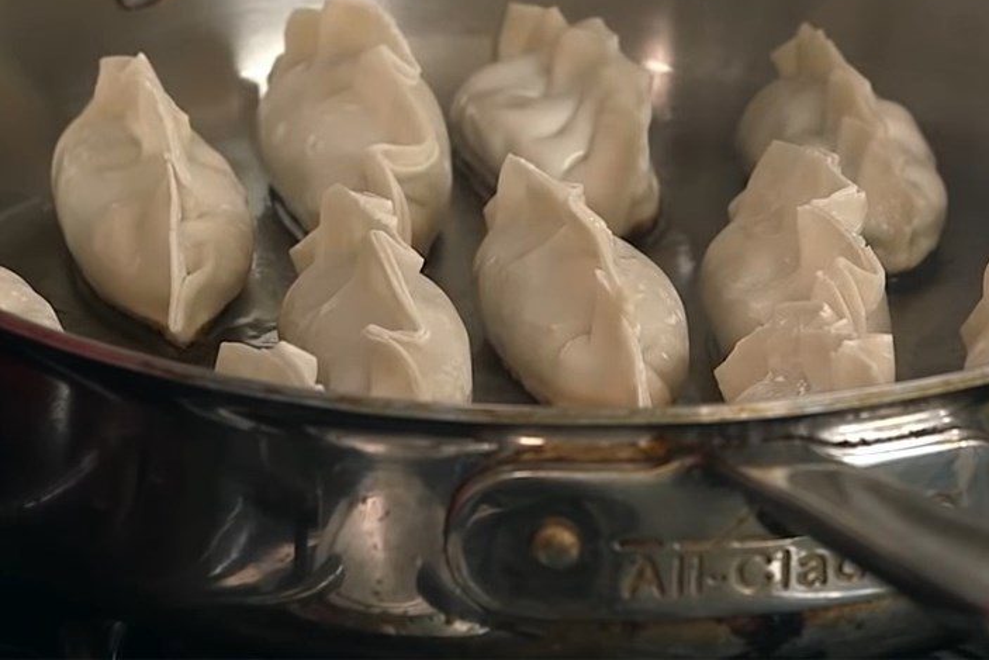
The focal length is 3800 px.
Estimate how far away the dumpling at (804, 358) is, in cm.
66.5
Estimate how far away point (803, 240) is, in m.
0.70
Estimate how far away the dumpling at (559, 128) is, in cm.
74.3
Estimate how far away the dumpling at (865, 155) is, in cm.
73.8
